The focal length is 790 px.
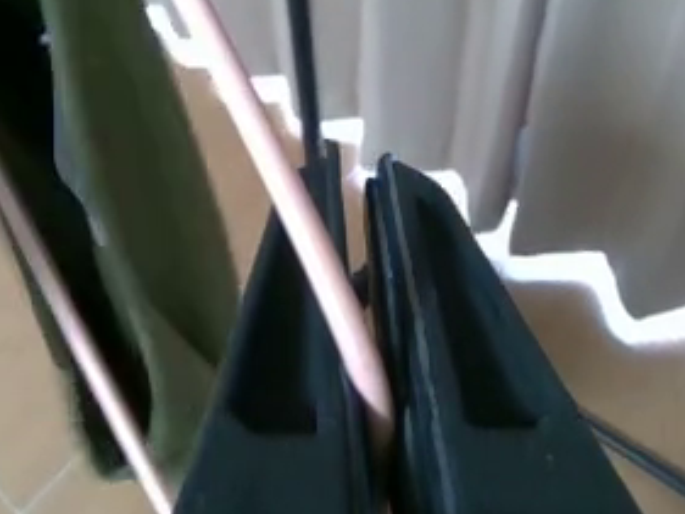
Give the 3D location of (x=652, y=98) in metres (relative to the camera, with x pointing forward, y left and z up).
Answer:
(0.813, -0.313, 0.161)

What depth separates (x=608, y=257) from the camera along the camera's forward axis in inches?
42.13

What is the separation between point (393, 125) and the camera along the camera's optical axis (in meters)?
1.076

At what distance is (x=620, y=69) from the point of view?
2.626 feet

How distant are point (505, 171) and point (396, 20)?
254 mm

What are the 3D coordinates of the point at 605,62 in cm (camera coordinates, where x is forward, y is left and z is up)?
(80.4, -26.4, 19.7)

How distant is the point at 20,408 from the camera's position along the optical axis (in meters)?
1.192

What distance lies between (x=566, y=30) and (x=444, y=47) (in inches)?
6.17

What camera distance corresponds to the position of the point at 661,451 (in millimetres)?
1003

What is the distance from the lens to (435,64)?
36.93 inches

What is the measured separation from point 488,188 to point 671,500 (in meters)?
0.439

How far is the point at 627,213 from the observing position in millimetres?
980

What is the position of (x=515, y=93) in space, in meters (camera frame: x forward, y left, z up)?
(0.903, -0.195, 0.186)

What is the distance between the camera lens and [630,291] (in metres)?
1.103

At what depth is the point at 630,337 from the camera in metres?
1.070
